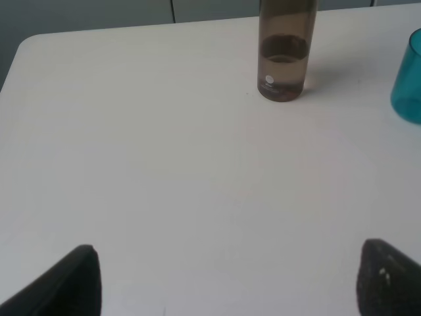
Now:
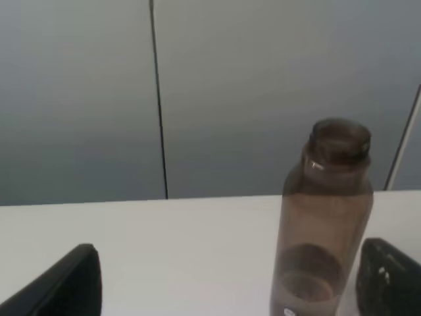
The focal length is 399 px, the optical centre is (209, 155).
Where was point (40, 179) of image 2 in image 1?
[69, 18]
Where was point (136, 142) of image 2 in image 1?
out of view
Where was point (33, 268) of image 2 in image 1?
[83, 64]
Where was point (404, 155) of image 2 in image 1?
out of view
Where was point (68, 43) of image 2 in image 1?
out of view
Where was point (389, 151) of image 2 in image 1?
out of view
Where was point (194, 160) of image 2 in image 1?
out of view
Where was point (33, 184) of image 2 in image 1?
[63, 22]
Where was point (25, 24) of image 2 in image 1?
out of view
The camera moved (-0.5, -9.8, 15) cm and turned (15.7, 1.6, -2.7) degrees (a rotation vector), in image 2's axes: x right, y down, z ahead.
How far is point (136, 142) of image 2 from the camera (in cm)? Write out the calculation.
In image 1: out of view, so can't triangulate
Depth ≈ 63.6 cm
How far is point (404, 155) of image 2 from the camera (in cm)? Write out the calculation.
In image 1: out of view, so can't triangulate
Depth ≈ 66.3 cm
